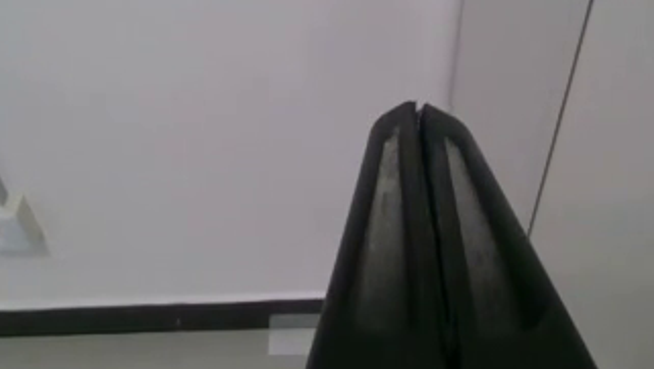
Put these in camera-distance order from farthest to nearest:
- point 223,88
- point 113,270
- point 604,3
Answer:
point 113,270, point 223,88, point 604,3

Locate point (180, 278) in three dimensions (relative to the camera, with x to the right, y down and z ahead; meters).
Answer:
(-0.206, 0.131, 0.968)

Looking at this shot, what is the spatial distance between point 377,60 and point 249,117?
159mm

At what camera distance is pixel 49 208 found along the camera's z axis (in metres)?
0.86

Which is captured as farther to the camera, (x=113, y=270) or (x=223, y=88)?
(x=113, y=270)

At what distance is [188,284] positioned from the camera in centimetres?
97.6

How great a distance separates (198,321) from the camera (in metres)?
1.03

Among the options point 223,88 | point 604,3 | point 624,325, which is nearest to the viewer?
point 604,3

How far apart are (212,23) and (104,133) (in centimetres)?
19.9

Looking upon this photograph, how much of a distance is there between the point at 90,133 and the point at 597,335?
1.863 feet

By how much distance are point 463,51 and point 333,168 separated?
236mm

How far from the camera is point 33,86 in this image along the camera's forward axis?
2.362 feet

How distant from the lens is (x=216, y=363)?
1014 mm

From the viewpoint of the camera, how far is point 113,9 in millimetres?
652

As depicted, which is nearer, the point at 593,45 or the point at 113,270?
the point at 593,45

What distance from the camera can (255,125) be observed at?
0.76m

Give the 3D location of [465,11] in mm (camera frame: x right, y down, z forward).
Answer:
(131, -164, 623)

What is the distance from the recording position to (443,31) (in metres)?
0.67

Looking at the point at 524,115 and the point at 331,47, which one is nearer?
the point at 524,115

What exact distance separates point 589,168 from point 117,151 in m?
0.55

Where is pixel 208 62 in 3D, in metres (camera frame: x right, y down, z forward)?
(-0.122, -0.127, 0.698)

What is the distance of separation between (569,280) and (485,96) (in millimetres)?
160

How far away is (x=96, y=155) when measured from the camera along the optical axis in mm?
792
